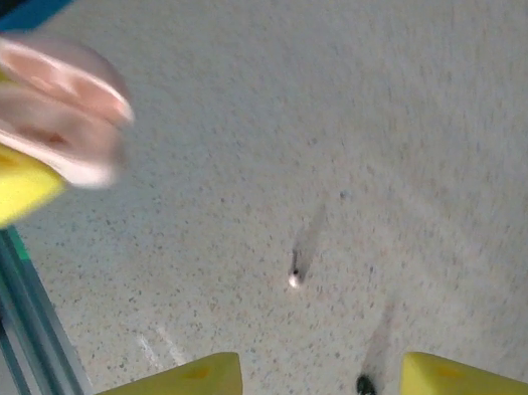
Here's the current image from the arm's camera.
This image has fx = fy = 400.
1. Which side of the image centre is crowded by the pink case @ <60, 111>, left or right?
Left.
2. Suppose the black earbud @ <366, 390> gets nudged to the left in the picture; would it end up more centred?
Yes.
